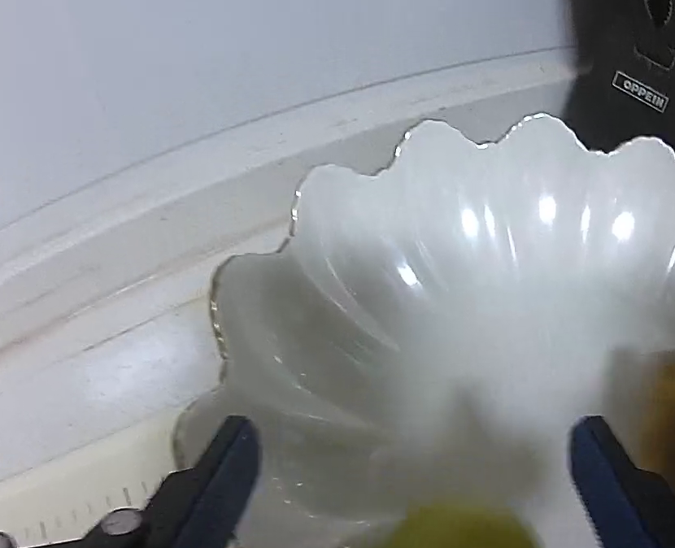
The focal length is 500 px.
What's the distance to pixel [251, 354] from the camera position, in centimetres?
17.2
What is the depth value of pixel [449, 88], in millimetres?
300
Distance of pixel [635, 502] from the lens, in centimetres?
7.1
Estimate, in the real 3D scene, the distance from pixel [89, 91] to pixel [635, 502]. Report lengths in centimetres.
25.3
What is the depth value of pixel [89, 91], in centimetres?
20.6
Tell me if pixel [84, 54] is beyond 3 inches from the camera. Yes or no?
yes
